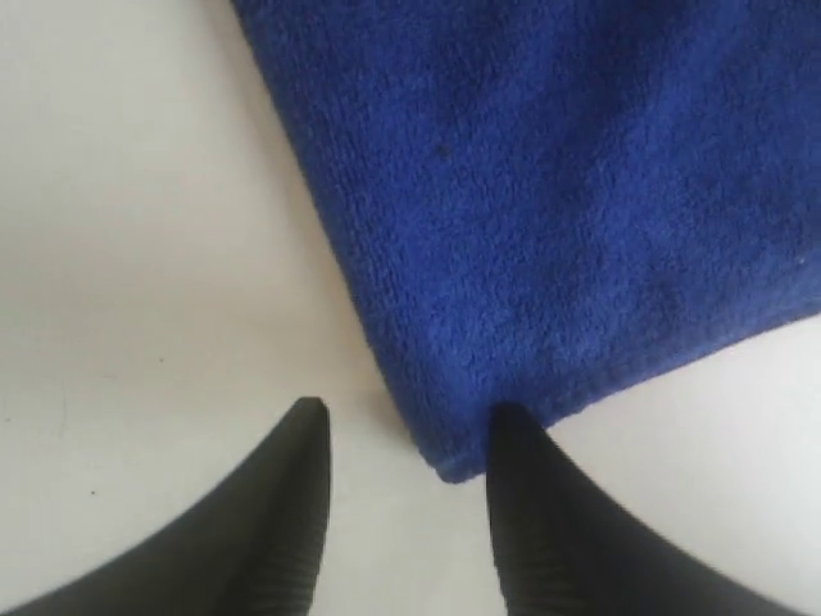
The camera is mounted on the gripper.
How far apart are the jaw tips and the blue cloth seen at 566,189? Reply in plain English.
About 63 mm.
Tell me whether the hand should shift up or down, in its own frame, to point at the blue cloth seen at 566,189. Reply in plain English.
Move up.
